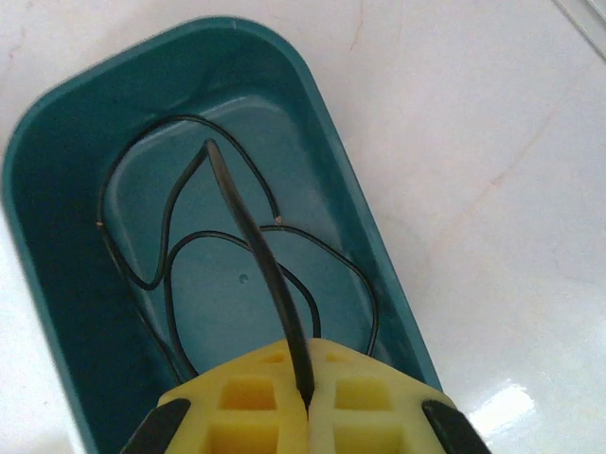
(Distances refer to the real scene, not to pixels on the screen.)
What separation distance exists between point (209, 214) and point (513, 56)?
205 millimetres

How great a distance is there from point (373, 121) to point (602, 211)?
14.0cm

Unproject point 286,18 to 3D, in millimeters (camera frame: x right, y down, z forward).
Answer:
(-9, -133, 235)

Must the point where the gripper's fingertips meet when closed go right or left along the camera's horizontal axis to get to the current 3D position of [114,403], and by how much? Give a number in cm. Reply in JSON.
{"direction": "left", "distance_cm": 9.7}

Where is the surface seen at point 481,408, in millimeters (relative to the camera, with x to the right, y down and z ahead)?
(105, 105, 214)

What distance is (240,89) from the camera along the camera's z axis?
0.733 ft

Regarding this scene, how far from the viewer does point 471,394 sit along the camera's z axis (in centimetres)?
21.5

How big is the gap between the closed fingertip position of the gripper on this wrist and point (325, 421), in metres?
0.036

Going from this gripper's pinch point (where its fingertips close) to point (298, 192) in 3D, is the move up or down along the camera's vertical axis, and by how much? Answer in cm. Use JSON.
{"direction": "up", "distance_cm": 5.5}

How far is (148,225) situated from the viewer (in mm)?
238

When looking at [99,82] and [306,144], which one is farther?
[306,144]

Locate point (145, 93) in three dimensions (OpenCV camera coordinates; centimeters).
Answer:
(-8.5, -7.4, 20.3)

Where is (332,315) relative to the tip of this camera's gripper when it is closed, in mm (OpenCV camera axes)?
(18, 19, 129)

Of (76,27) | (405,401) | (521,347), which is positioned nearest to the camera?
(405,401)

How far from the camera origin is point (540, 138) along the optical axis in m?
0.214

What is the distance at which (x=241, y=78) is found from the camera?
21.3cm

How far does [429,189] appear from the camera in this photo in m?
0.221

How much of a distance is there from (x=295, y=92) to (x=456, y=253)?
13.0 centimetres

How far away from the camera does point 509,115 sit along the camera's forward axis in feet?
0.709

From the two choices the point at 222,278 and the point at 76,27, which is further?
the point at 76,27

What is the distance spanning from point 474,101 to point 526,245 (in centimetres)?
8.9

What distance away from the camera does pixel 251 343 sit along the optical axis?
0.753ft

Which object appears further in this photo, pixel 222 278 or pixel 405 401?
pixel 222 278

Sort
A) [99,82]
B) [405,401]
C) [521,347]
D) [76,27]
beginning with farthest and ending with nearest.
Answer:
1. [76,27]
2. [521,347]
3. [99,82]
4. [405,401]

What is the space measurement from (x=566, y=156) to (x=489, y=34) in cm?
8.5

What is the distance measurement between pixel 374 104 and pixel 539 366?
0.591ft

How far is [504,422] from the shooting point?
21.2cm
